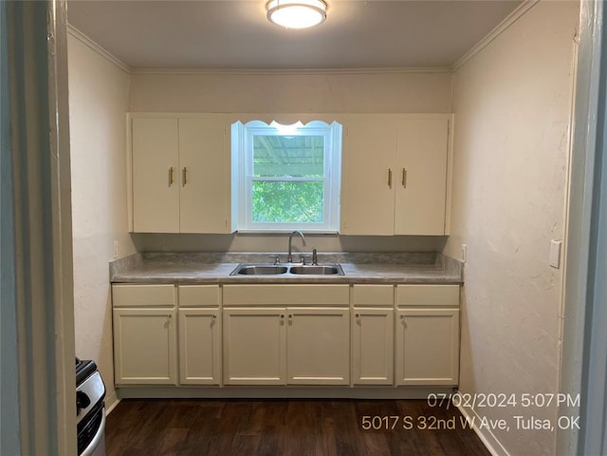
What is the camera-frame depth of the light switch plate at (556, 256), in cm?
158.9
